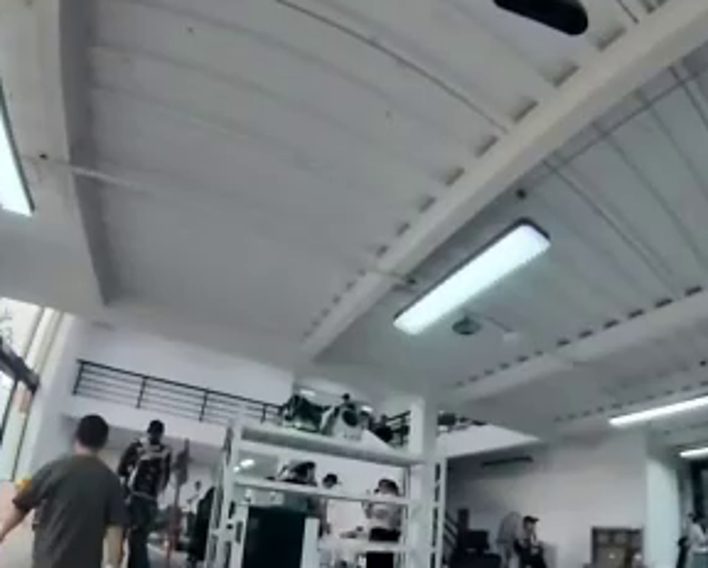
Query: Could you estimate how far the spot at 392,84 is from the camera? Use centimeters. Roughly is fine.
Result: 162 centimeters
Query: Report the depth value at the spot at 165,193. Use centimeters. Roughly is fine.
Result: 213 centimeters
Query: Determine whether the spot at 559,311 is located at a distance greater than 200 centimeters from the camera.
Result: yes
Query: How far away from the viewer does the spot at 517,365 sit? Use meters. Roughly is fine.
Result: 3.49 meters
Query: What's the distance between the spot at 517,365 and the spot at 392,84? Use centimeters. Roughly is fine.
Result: 287 centimeters
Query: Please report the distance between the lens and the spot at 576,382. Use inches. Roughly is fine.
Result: 143 inches
